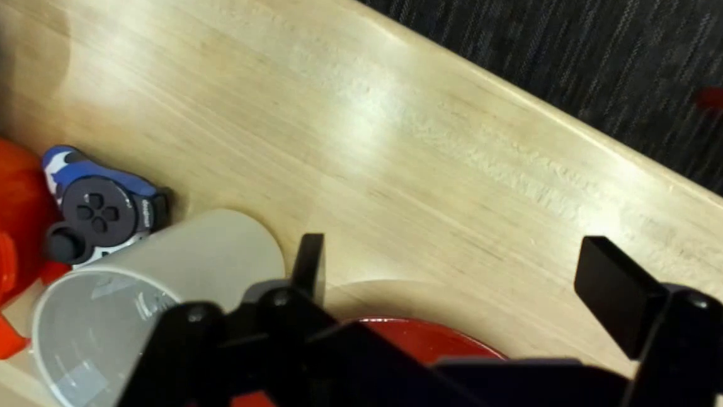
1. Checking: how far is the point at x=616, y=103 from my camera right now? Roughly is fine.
About 45 in from the camera.
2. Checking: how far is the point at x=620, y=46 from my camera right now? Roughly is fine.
About 44 in from the camera.
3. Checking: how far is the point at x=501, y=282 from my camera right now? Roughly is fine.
About 12 in from the camera.
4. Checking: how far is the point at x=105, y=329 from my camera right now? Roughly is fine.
About 10 in from the camera.
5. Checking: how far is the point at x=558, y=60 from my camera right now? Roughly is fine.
About 45 in from the camera.
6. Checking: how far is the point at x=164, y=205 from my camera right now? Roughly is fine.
About 12 in from the camera.
